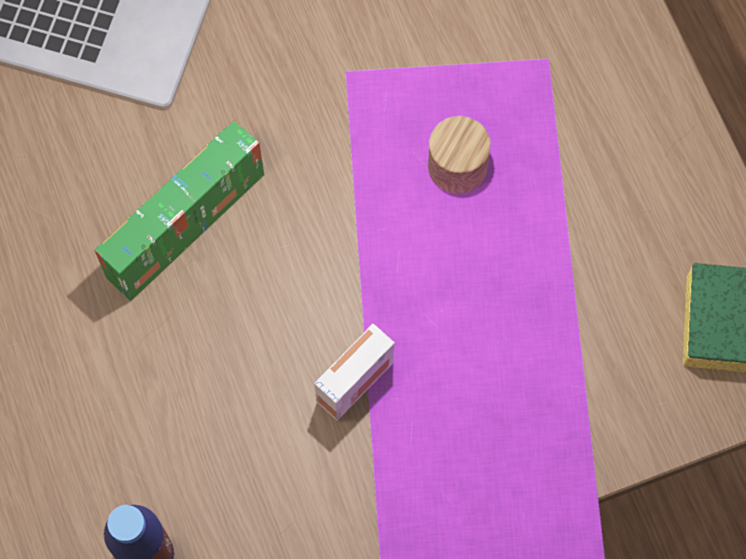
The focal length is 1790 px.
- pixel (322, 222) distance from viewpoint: 1.74 m
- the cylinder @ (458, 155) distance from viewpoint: 1.70 m
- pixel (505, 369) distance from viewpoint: 1.69 m
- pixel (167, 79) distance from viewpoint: 1.77 m
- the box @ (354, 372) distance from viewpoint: 1.62 m
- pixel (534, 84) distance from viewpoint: 1.78 m
